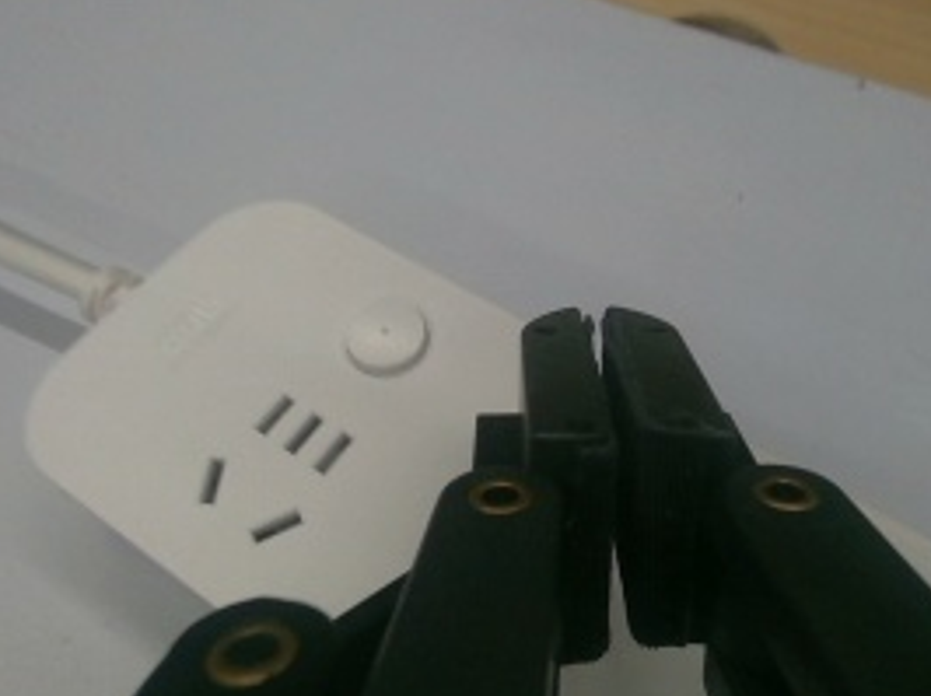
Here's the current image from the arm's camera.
> If a hook dragged the white power strip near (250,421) horizontally until it reached the nearer side edge of the picture, would it move right or left?
left
> To make the white power strip's bounding box enclose the round button near (390,327) as well, do you extend it on the right or left side?
right
